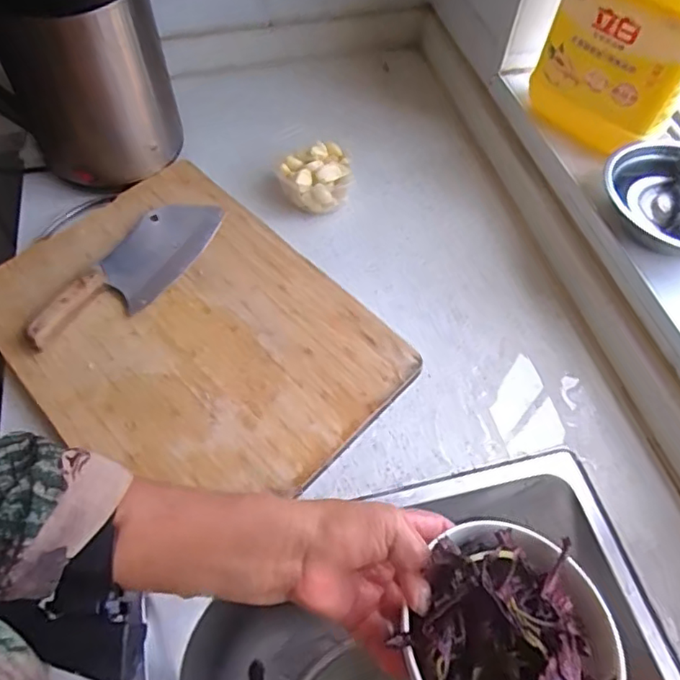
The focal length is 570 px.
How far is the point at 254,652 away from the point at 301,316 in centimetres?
34.4

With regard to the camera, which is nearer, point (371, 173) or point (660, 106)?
point (660, 106)

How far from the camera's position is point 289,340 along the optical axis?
0.565 metres

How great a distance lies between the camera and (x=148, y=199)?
64.9 cm

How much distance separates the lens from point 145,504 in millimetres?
340

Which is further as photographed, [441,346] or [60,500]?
[441,346]

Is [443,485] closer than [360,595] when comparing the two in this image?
No

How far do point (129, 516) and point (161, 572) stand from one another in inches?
1.39

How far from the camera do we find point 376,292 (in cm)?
61.2

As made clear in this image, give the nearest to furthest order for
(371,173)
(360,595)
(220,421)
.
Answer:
(360,595)
(220,421)
(371,173)

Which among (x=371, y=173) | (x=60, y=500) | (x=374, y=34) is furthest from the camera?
(x=374, y=34)

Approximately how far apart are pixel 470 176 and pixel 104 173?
454 mm

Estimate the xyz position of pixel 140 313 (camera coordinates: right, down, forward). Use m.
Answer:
(-0.203, -0.028, 0.576)

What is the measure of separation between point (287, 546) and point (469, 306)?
35.3cm

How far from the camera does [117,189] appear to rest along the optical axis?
66.3cm

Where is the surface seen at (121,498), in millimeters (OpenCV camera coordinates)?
(-126, 89, 336)

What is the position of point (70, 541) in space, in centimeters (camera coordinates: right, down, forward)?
(-14.5, 10.6, 31.5)

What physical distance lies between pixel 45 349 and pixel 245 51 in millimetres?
503

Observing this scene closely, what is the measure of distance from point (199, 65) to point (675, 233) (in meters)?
0.636

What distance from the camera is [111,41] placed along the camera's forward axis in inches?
20.05

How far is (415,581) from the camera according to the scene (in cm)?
34.1

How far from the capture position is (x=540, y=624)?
334mm

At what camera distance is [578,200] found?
24.12 inches
